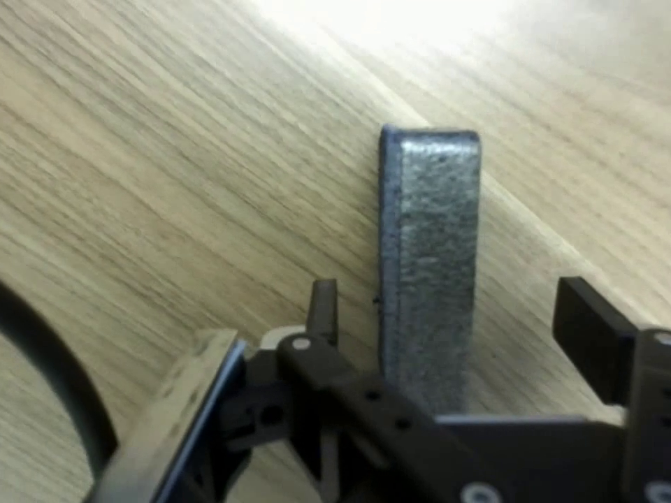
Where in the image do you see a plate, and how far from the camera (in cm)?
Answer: not in frame
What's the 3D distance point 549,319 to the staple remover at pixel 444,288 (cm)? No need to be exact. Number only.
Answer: not in frame
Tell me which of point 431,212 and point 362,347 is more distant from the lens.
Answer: point 362,347
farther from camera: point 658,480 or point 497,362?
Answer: point 497,362
